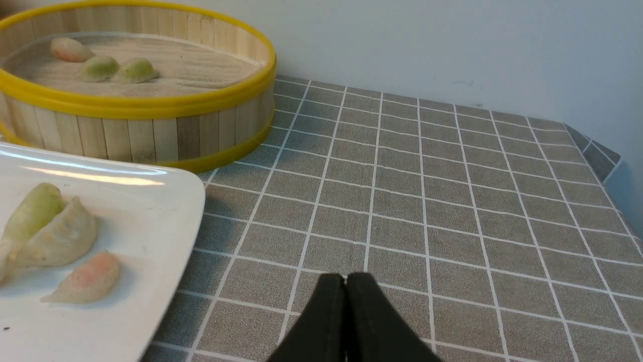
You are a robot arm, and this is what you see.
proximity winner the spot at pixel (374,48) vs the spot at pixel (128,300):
The spot at pixel (128,300).
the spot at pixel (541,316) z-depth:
29.7 cm.
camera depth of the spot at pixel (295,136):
47.3 cm.
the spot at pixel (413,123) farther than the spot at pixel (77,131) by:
16.6 cm.
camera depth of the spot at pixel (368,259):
32.8 cm.
